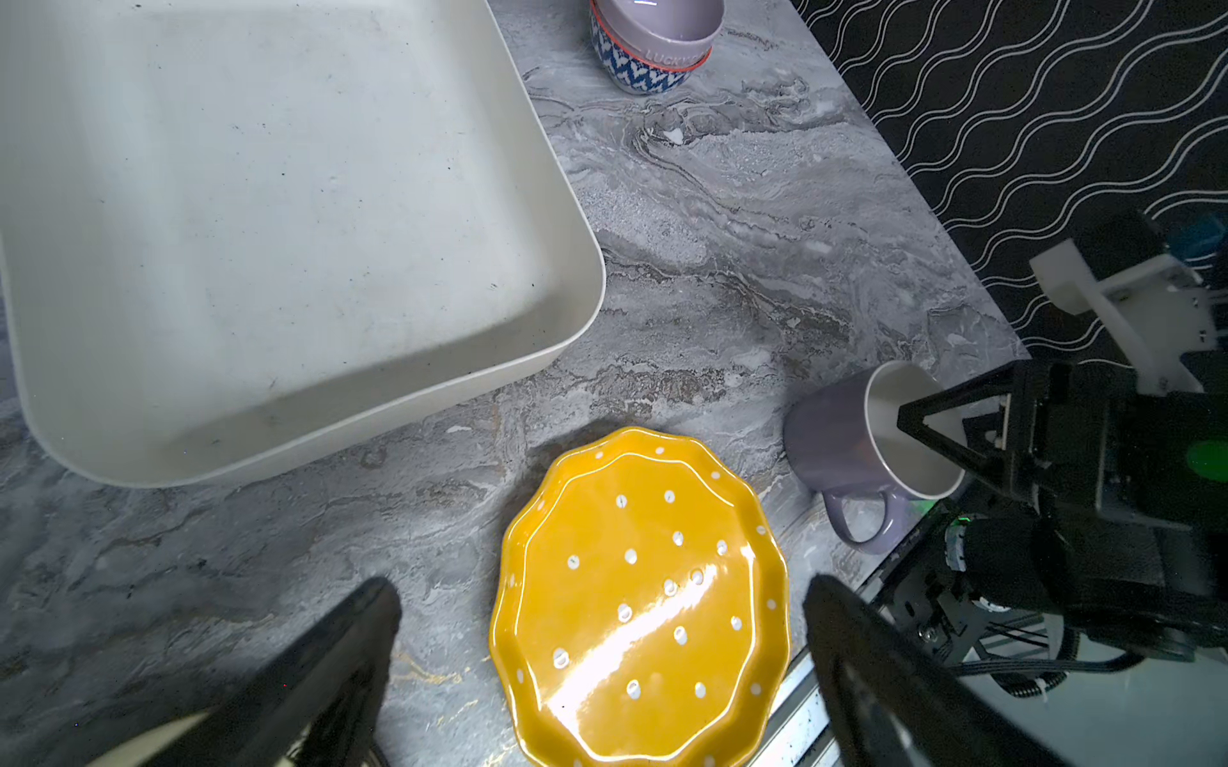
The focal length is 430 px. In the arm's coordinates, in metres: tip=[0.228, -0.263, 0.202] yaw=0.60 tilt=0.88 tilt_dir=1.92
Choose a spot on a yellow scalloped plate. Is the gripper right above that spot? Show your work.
Yellow scalloped plate: at (638, 598)
Spot straight below the gripper: (514, 572)
Gap right in the picture ~ 0.081 m
Gap up in the picture ~ -0.017 m
Picture right, in the arm's axes = (cos(yaw), sin(yaw)) = (cos(0.60), sin(0.60)) = (0.825, 0.565)
Picture up, in the arm's axes = (-sin(yaw), cos(yaw)) = (-0.565, 0.825)
Move = gap right * picture right + gap up * picture up = 0.081 * (0.825, 0.565) + (-0.017) * (-0.565, 0.825) = (0.076, 0.032) m
Goal = tip + move = (0.228, -0.263) + (0.076, 0.032) = (0.304, -0.231) m
Distance to move = sqrt(0.076**2 + 0.032**2) = 0.082 m
Lined up (within 0.02 m)? 0.082 >= 0.02, so no
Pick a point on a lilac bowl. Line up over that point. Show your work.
Lilac bowl: at (651, 40)
Spot straight below the gripper: (514, 572)
Gap right in the picture ~ 0.077 m
Gap up in the picture ~ 0.368 m
Picture right, in the arm's axes = (cos(yaw), sin(yaw)) = (cos(0.60), sin(0.60)) = (0.825, 0.565)
Picture up, in the arm's axes = (-sin(yaw), cos(yaw)) = (-0.565, 0.825)
Move = gap right * picture right + gap up * picture up = 0.077 * (0.825, 0.565) + 0.368 * (-0.565, 0.825) = (-0.144, 0.347) m
Goal = tip + move = (0.228, -0.263) + (-0.144, 0.347) = (0.084, 0.084) m
Distance to move = sqrt((-0.144)**2 + 0.347**2) = 0.376 m
Lined up to begin with (within 0.02 m)? 0.376 >= 0.02, so no
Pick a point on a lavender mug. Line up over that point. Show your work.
Lavender mug: at (836, 445)
Spot straight below the gripper: (514, 572)
Gap right in the picture ~ 0.213 m
Gap up in the picture ~ 0.072 m
Picture right, in the arm's axes = (cos(yaw), sin(yaw)) = (cos(0.60), sin(0.60)) = (0.825, 0.565)
Picture up, in the arm's axes = (-sin(yaw), cos(yaw)) = (-0.565, 0.825)
Move = gap right * picture right + gap up * picture up = 0.213 * (0.825, 0.565) + 0.072 * (-0.565, 0.825) = (0.135, 0.180) m
Goal = tip + move = (0.228, -0.263) + (0.135, 0.180) = (0.363, -0.083) m
Distance to move = sqrt(0.135**2 + 0.180**2) = 0.225 m
Lined up to begin with (within 0.02 m)? 0.225 >= 0.02, so no
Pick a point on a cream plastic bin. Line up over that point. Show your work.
Cream plastic bin: at (266, 199)
Spot straight below the gripper: (514, 572)
Gap right in the picture ~ -0.180 m
Gap up in the picture ~ 0.219 m
Picture right, in the arm's axes = (cos(yaw), sin(yaw)) = (cos(0.60), sin(0.60)) = (0.825, 0.565)
Picture up, in the arm's axes = (-sin(yaw), cos(yaw)) = (-0.565, 0.825)
Move = gap right * picture right + gap up * picture up = -0.180 * (0.825, 0.565) + 0.219 * (-0.565, 0.825) = (-0.272, 0.079) m
Goal = tip + move = (0.228, -0.263) + (-0.272, 0.079) = (-0.044, -0.184) m
Distance to move = sqrt((-0.272)**2 + 0.079**2) = 0.283 m
Lined up to begin with (within 0.02 m)? 0.283 >= 0.02, so no
